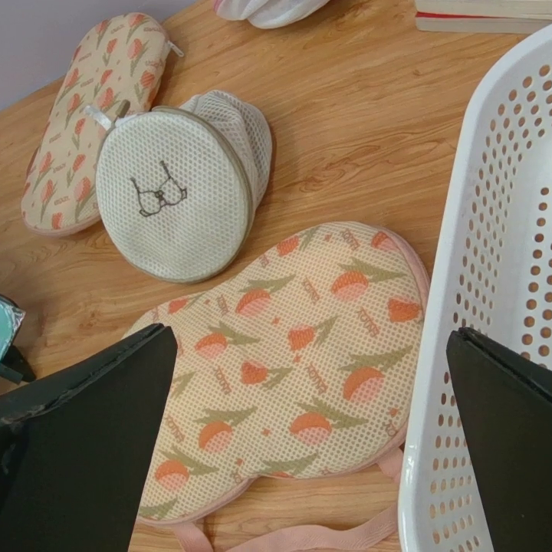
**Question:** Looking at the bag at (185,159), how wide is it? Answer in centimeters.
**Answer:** 15.2 cm

